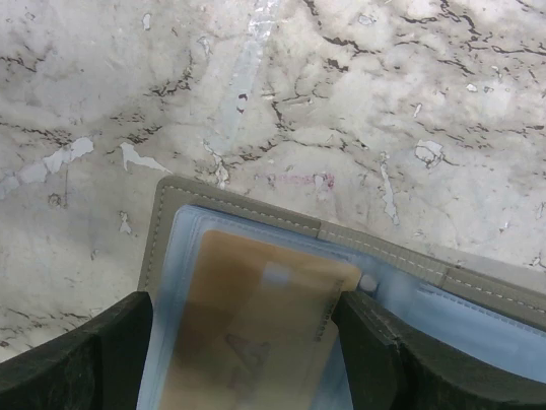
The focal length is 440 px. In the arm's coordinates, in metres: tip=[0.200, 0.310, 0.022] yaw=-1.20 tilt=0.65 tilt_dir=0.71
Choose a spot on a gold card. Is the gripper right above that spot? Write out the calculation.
Gold card: at (258, 332)
Going straight down, the gripper lands at: (246, 300)
Error right in the image ≈ 0.004 m
Error up in the image ≈ -0.012 m
Image right, in the arm's axes = (cos(yaw), sin(yaw)) = (cos(-1.20), sin(-1.20)) = (0.362, -0.932)
Image up, in the arm's axes = (-sin(yaw), cos(yaw)) = (0.932, 0.362)
Move = error right × image right + error up × image up = 0.004 × (0.362, -0.932) + (-0.012) × (0.932, 0.362) = (-0.010, -0.008) m
Target = tip + move = (0.200, 0.310) + (-0.010, -0.008) = (0.190, 0.302) m
Length of the move = √((-0.010)² + (-0.008)²) = 0.013 m
Lined up (within 0.02 m)? 0.013 < 0.02, so yes
